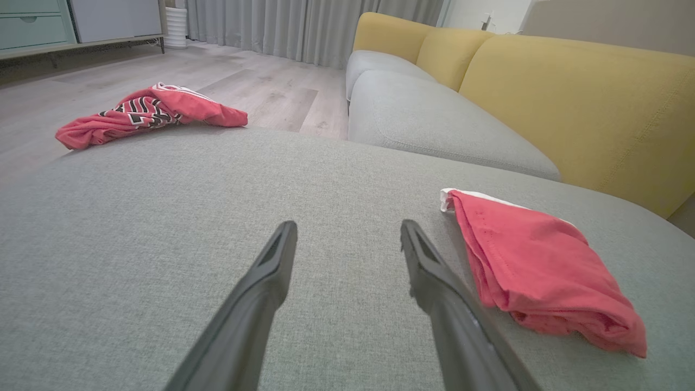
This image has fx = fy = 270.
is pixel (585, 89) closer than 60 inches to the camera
yep
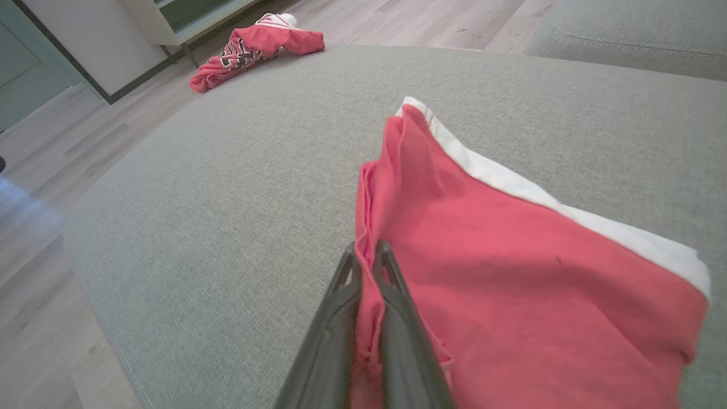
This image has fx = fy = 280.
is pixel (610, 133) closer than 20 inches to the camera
yep
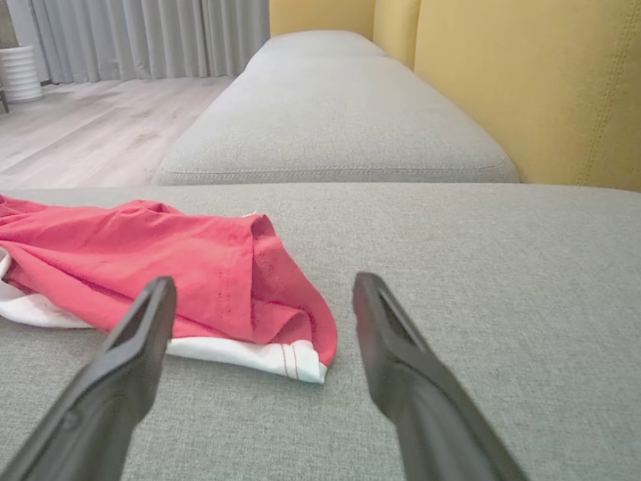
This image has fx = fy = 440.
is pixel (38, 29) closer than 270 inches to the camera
yep
